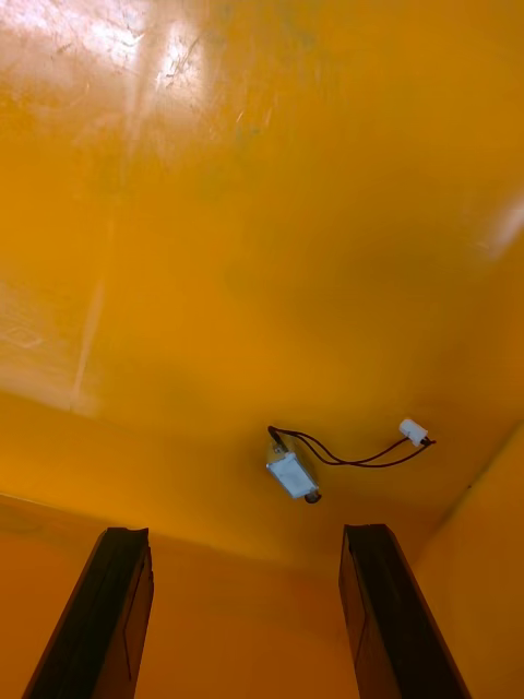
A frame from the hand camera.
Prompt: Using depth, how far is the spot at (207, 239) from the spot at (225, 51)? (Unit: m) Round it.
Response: About 0.05 m.

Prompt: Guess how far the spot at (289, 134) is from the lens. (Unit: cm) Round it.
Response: Roughly 11 cm.

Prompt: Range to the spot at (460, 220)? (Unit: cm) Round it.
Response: Roughly 12 cm.

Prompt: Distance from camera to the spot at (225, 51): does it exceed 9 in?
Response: No

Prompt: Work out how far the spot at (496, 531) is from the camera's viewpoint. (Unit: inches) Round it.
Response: Roughly 6 in from the viewpoint.

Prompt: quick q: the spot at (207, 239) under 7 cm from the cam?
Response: No

